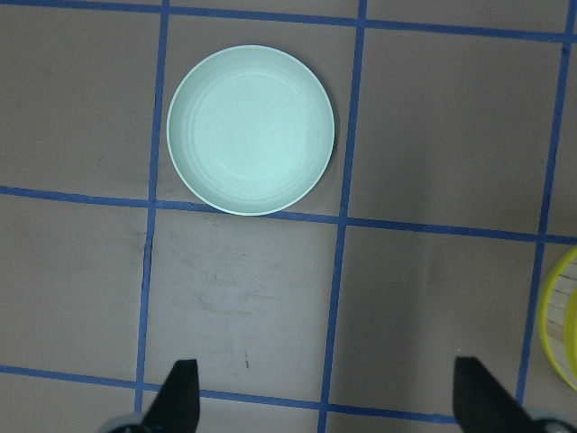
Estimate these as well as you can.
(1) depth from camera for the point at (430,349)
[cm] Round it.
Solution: 52 centimetres
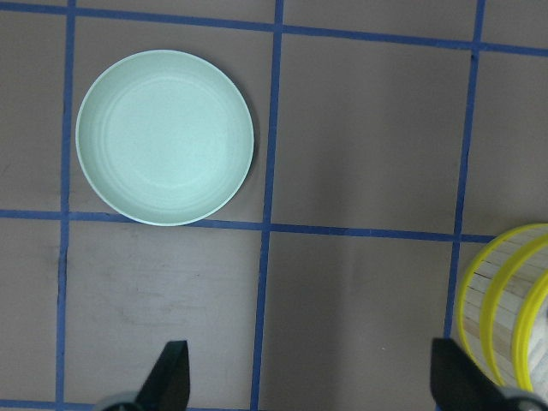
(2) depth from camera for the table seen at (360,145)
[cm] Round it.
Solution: 49 centimetres
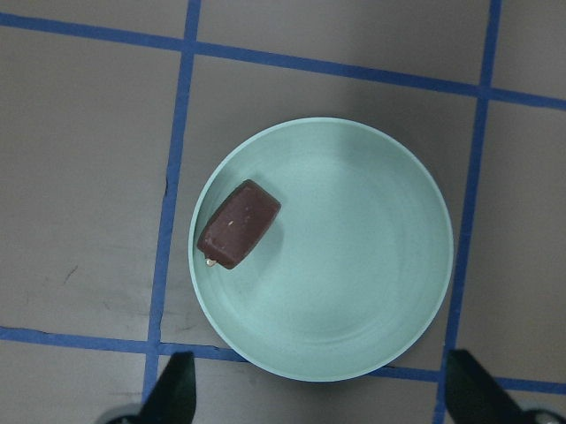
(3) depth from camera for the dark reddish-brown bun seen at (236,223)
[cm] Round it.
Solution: 28 centimetres
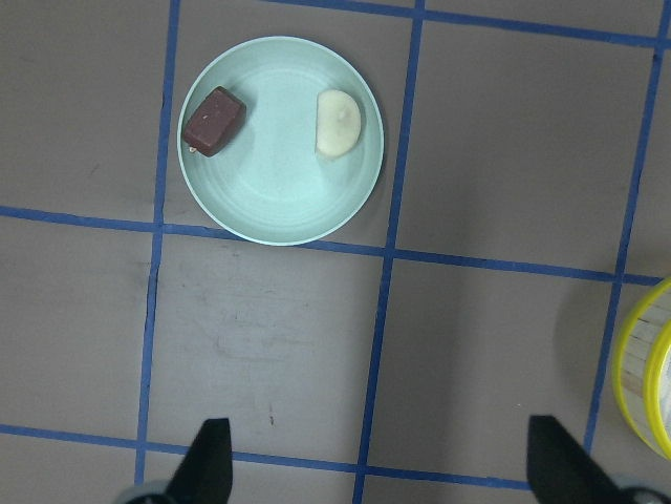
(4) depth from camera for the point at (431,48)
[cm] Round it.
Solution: 49 centimetres
